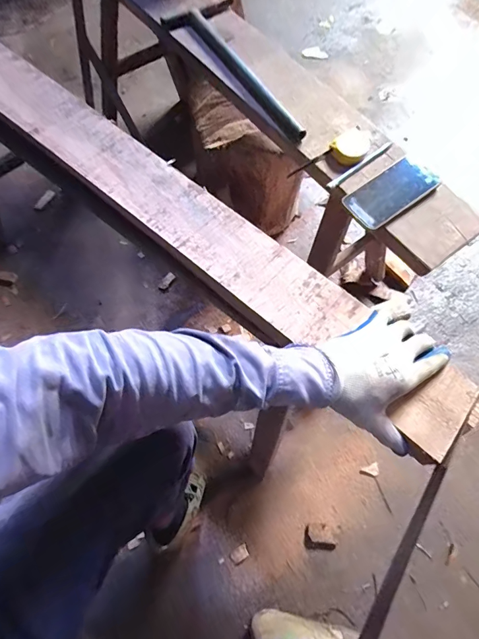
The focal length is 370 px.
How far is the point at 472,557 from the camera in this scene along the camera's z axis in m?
0.794

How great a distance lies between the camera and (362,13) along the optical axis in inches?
65.18

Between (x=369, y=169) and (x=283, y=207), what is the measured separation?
0.392 metres

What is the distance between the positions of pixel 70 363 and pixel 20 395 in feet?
0.136

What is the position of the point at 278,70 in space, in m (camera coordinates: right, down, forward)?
(0.074, -0.476, 0.708)

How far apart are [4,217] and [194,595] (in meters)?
1.167

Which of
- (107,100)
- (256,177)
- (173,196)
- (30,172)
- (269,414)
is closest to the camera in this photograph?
(173,196)

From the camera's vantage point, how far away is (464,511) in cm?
82.5

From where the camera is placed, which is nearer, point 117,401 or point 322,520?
point 117,401

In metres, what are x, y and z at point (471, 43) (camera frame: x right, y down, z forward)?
(1.009, -1.201, 1.612)

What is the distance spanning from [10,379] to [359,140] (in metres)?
0.639

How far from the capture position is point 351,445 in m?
0.892

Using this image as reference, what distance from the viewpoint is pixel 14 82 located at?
670mm

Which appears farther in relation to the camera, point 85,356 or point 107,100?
point 107,100

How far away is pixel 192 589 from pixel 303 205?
1.072 meters

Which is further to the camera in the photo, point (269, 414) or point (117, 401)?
point (269, 414)

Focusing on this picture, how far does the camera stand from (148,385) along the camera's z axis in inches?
12.17

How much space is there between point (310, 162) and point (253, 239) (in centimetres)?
22.3

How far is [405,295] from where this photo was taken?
1.062m

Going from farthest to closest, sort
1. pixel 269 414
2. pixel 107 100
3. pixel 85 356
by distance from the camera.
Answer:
pixel 107 100, pixel 269 414, pixel 85 356

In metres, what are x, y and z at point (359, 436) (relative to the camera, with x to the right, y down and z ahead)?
(0.294, 0.285, 0.905)

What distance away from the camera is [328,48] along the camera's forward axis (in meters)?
1.558

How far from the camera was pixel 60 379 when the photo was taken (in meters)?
0.269
